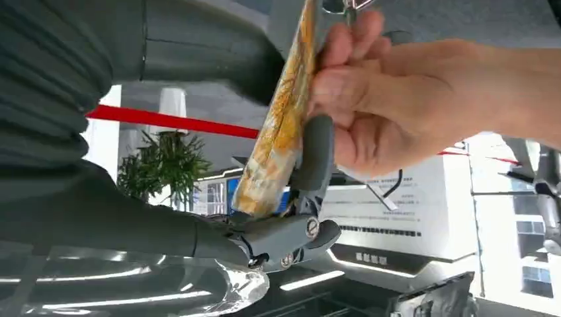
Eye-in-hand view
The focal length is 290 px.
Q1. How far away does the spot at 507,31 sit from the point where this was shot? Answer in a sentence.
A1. From where the picture was taken, the spot at 507,31 is about 207.6 cm away.

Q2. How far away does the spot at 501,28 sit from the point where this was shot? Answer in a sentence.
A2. From where the picture was taken, the spot at 501,28 is about 203.5 cm away.

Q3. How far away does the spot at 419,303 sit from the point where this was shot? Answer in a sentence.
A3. From where the picture was taken, the spot at 419,303 is about 243.5 cm away.

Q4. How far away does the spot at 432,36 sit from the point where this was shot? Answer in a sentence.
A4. From where the picture was taken, the spot at 432,36 is about 209.1 cm away.

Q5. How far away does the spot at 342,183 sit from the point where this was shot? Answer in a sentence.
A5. From where the picture was taken, the spot at 342,183 is about 115.0 cm away.

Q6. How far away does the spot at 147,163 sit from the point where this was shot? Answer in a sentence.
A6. From where the picture was taken, the spot at 147,163 is about 290.6 cm away.

